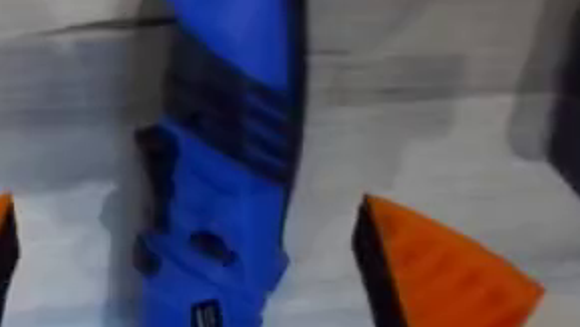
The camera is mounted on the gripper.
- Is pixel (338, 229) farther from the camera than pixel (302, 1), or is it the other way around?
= pixel (338, 229)
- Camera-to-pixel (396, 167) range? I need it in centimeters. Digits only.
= 29.7
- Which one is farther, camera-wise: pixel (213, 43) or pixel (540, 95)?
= pixel (540, 95)
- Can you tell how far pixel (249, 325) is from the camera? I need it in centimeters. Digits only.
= 25.8
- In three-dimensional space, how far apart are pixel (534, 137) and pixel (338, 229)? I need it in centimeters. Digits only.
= 8.6
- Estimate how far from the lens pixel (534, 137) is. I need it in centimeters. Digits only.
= 31.3
